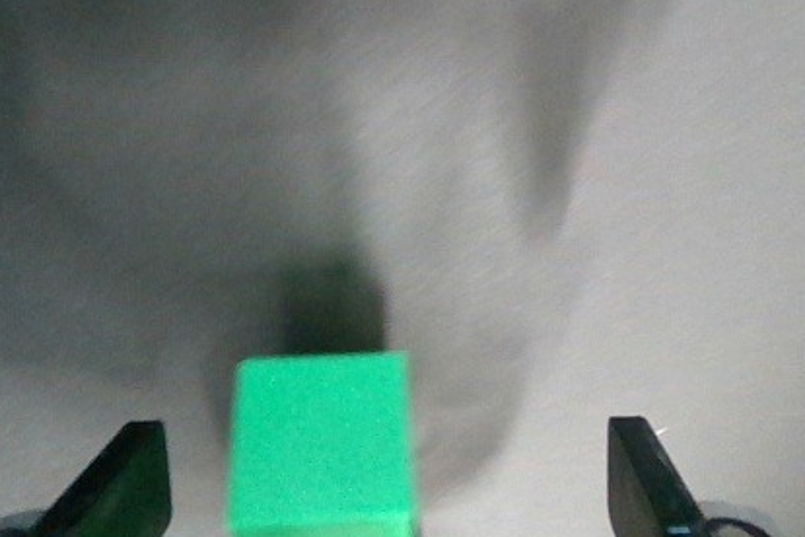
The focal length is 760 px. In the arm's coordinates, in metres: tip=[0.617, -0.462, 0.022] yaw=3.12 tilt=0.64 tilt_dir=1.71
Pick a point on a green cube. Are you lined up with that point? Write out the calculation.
Green cube: at (321, 471)
Going straight down, the gripper lands at: (390, 468)
Gap right in the picture ≈ -0.012 m
Gap up in the picture ≈ 0.031 m
Picture right, in the arm's axes = (cos(yaw), sin(yaw)) = (cos(3.12), sin(3.12)) = (-1.000, 0.022)
Picture up, in the arm's axes = (-sin(yaw), cos(yaw)) = (-0.022, -1.000)
Move = gap right × picture right + gap up × picture up = -0.012 × (-1.000, 0.022) + 0.031 × (-0.022, -1.000) = (0.011, -0.031) m
New position = tip + move = (0.617, -0.462) + (0.011, -0.031) = (0.628, -0.493) m
Distance to move = √(0.011² + (-0.031)²) = 0.033 m
Lined up (within 0.02 m)? 0.033 ≥ 0.02, so no
